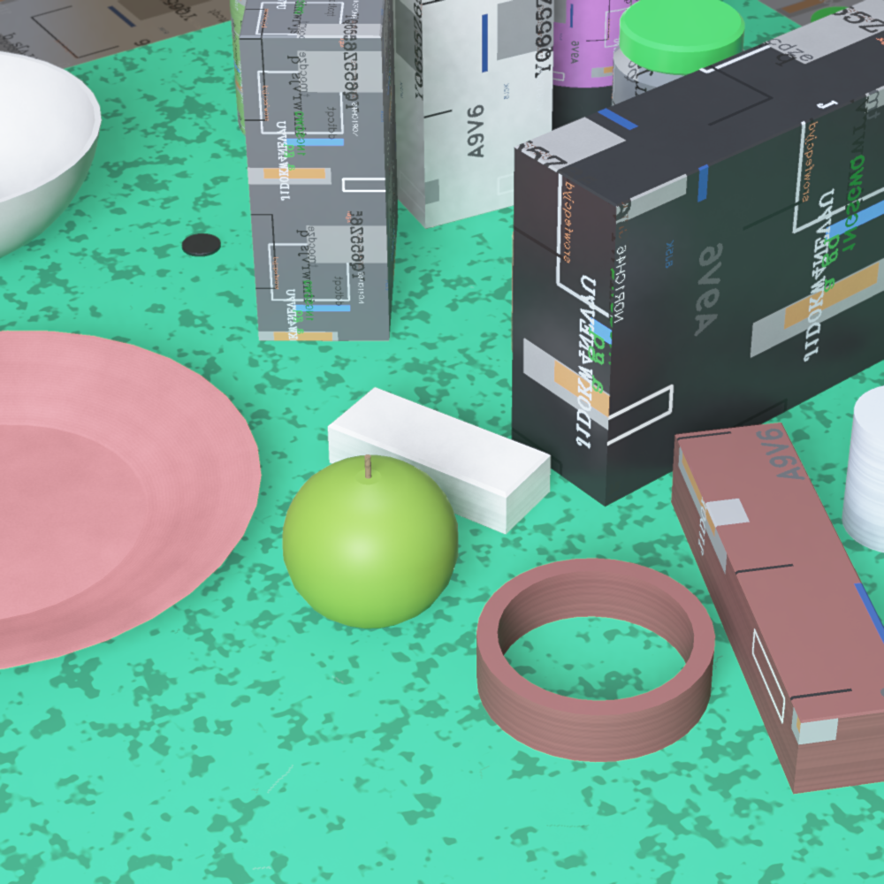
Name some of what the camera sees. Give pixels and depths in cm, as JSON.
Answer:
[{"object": "box", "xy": [321, 166], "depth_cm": 107.7}]

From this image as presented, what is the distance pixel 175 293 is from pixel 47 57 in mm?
2249

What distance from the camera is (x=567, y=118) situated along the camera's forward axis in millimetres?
1261

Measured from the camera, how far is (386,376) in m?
1.110

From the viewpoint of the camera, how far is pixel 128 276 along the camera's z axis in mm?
1182

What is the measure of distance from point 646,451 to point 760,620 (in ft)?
0.449

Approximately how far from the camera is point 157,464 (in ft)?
3.429

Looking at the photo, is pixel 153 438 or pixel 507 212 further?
pixel 507 212

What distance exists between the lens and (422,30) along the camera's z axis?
3.765ft

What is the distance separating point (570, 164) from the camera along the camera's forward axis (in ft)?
3.168

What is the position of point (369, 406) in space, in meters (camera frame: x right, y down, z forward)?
(-0.032, -0.016, 1.053)

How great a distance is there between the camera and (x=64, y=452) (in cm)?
105.9

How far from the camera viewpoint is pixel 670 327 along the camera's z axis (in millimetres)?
999

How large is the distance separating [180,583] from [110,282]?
0.856 ft

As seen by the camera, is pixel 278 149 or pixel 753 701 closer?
pixel 753 701

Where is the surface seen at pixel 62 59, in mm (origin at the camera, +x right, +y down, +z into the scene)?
(-526, -530, 3324)

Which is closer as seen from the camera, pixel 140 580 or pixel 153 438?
pixel 140 580

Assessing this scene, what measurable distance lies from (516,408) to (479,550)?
0.256ft
